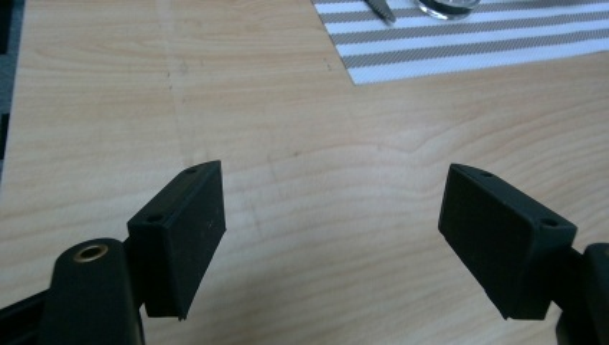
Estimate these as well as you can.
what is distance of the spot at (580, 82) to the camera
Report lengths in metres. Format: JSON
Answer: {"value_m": 0.233}
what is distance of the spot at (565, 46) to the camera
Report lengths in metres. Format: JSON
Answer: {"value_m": 0.251}
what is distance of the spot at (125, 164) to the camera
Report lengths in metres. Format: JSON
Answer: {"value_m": 0.154}
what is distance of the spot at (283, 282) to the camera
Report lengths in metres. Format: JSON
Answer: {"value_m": 0.138}
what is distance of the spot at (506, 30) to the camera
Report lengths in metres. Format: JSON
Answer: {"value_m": 0.250}
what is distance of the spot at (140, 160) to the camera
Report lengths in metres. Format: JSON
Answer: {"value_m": 0.156}
